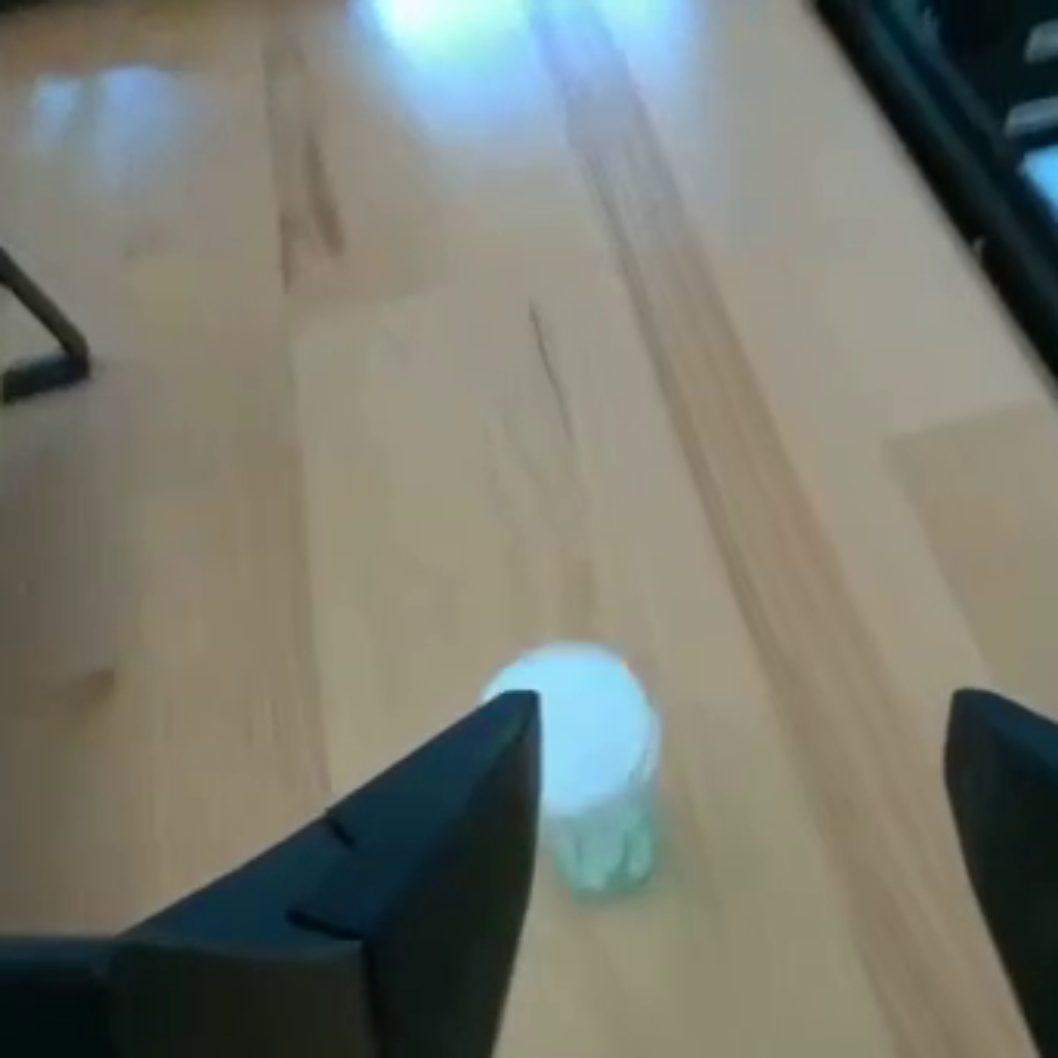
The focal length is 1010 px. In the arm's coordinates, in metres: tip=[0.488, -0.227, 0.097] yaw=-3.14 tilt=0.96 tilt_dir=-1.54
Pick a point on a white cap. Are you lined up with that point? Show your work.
White cap: pixel (598, 713)
Where the gripper would land if it went straight down: (715, 959)
Gap right in the picture ≈ -0.017 m
Gap up in the picture ≈ 0.020 m
Picture right, in the arm's axes = (cos(yaw), sin(yaw)) = (cos(-3.14), sin(-3.14)) = (-1.000, -0.002)
Picture up, in the arm's axes = (-sin(yaw), cos(yaw)) = (0.002, -1.000)
Move = gap right × picture right + gap up × picture up = -0.017 × (-1.000, -0.002) + 0.020 × (0.002, -1.000) = (0.017, -0.020) m
Target = tip + move = (0.488, -0.227) + (0.017, -0.020) = (0.505, -0.247) m
Length of the move = √(0.017² + (-0.020)²) = 0.026 m
Lined up (within 0.02 m)? 0.026 ≥ 0.02, so no
